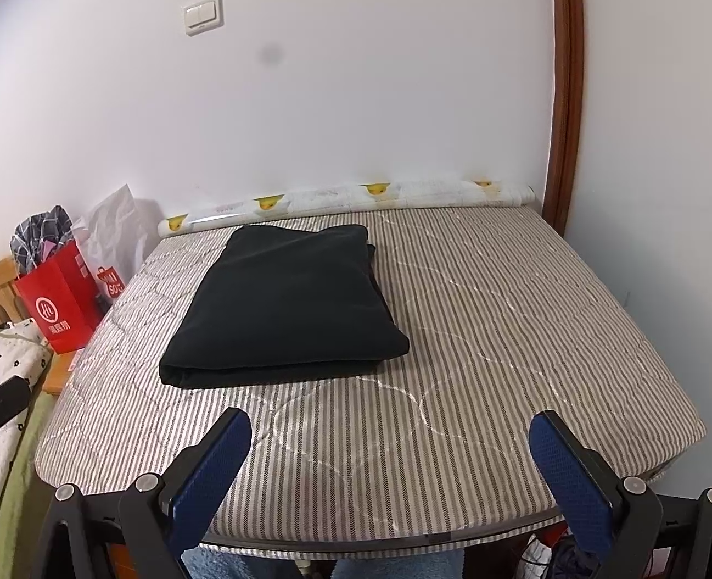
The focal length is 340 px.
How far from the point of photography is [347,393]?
1.173 feet

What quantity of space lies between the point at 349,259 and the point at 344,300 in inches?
3.60

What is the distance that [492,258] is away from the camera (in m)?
0.547

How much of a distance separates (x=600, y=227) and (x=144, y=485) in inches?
31.48

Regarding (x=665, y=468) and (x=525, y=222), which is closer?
(x=665, y=468)

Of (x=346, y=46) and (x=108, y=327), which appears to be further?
(x=346, y=46)

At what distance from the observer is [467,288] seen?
490 mm

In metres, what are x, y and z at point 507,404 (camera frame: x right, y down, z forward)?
(0.158, 0.120, 0.320)

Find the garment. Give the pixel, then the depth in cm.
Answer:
(285, 303), 39.3 cm

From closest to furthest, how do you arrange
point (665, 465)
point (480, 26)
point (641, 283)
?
point (665, 465) → point (641, 283) → point (480, 26)

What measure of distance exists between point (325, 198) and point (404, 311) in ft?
1.267

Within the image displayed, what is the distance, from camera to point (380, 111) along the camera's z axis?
2.184 ft

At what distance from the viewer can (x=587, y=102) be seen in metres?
0.543

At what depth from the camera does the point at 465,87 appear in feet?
2.046

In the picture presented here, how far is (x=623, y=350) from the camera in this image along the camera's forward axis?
1.150ft

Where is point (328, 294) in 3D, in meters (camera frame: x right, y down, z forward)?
(-0.032, 0.005, 0.403)

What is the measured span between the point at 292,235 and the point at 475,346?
1.201 feet

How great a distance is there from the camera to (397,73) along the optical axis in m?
0.616
